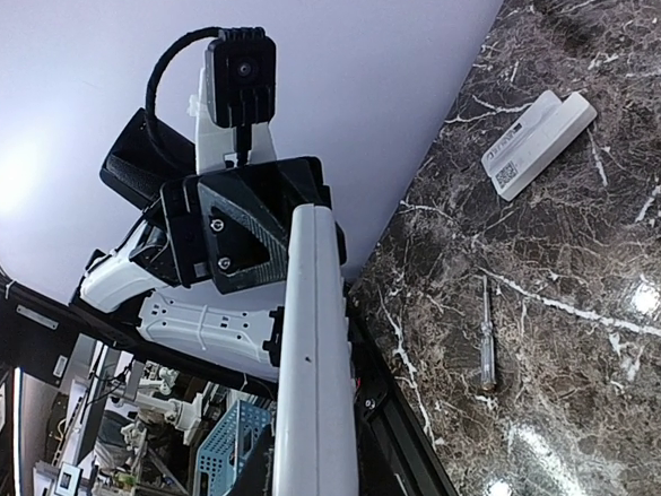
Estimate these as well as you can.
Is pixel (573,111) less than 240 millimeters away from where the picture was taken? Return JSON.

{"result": false}

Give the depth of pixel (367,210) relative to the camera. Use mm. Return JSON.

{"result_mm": 697}

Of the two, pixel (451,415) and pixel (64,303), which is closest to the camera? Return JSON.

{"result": "pixel (451,415)"}

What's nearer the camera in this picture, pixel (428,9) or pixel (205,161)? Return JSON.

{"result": "pixel (205,161)"}

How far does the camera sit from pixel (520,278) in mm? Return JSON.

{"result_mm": 366}

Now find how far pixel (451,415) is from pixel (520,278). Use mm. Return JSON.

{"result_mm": 159}

